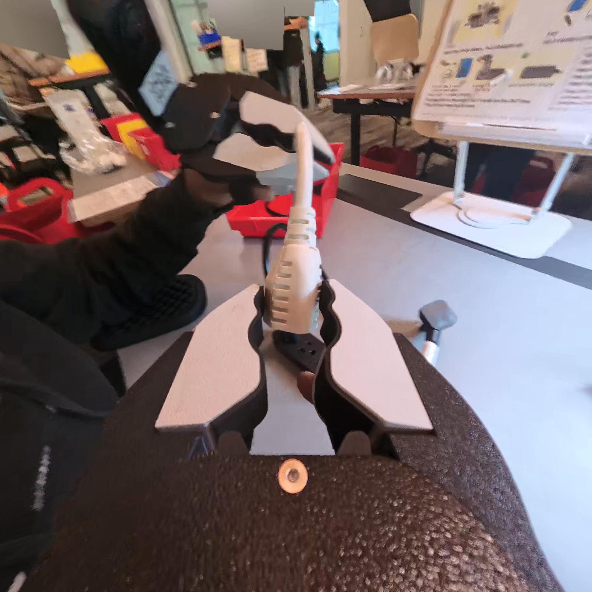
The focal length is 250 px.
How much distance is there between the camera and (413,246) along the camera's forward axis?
0.459 metres

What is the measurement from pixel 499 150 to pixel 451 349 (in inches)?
73.20

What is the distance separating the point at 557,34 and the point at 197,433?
21.96 inches

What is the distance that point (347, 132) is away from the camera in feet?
12.477

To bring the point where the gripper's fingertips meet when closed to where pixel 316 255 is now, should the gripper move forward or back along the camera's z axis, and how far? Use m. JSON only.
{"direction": "back", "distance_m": 0.021}

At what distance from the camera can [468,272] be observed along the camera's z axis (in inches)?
15.45

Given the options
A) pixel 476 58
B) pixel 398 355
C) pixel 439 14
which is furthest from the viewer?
pixel 439 14

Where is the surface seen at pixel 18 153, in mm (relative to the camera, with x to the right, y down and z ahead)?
(-3077, -1581, 2753)

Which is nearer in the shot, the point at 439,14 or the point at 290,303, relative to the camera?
the point at 290,303

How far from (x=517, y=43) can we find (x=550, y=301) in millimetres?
350

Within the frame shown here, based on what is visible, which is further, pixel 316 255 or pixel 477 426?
pixel 316 255

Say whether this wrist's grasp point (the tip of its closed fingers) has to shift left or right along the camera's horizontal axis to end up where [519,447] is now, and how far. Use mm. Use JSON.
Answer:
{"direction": "right", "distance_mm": 204}

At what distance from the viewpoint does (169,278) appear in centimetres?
38.4

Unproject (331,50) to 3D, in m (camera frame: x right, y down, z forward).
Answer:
(0.663, -4.614, 4.667)

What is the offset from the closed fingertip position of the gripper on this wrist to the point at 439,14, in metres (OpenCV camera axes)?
(2.005, -3.917, 3.325)

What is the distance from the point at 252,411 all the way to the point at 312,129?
204 millimetres

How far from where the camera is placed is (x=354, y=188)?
66.9 centimetres

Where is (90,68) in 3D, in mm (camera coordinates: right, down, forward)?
(-1721, -1908, 2083)

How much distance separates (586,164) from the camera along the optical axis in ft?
6.545

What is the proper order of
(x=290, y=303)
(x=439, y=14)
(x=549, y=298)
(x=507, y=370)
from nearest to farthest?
(x=290, y=303) → (x=507, y=370) → (x=549, y=298) → (x=439, y=14)

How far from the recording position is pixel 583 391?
0.827 feet

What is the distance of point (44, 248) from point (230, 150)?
0.984 feet

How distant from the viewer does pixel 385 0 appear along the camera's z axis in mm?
1481

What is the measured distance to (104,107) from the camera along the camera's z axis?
2.245 metres

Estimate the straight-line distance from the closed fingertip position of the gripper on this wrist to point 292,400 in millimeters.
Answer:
192

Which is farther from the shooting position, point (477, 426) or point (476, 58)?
point (476, 58)

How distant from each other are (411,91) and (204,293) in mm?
1902
